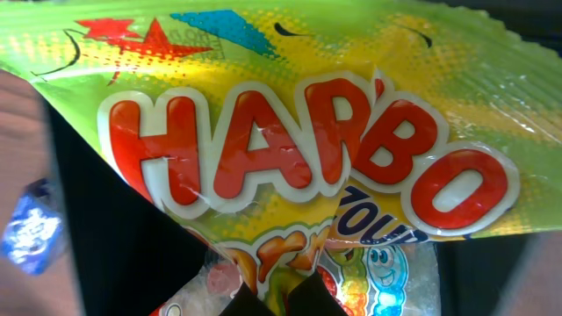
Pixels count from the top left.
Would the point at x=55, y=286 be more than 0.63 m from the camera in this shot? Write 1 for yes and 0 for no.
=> 0
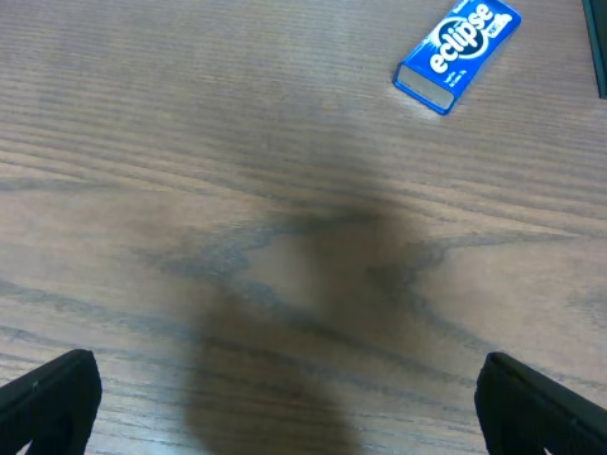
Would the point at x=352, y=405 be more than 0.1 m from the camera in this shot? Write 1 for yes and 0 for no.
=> 1
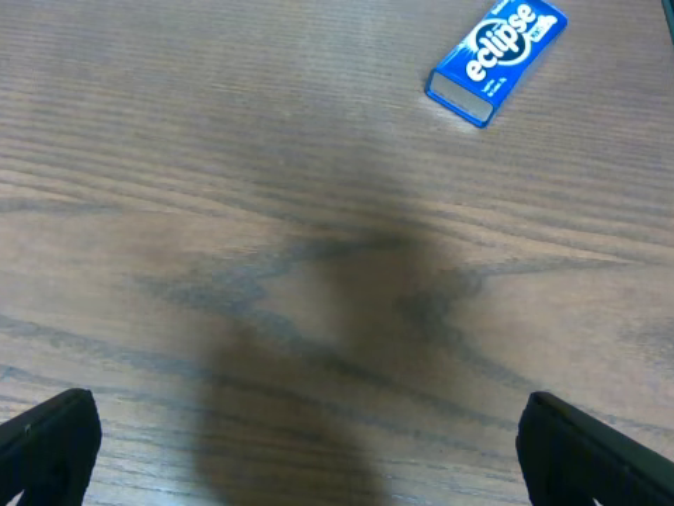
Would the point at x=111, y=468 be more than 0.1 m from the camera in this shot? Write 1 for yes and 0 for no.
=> 1
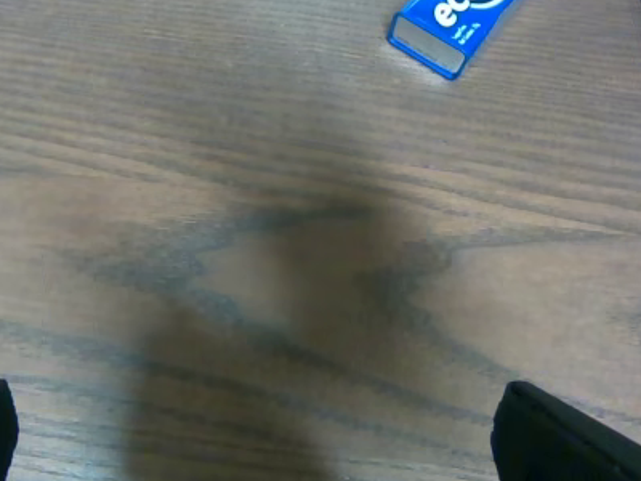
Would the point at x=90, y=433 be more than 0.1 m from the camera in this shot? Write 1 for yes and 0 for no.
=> 1
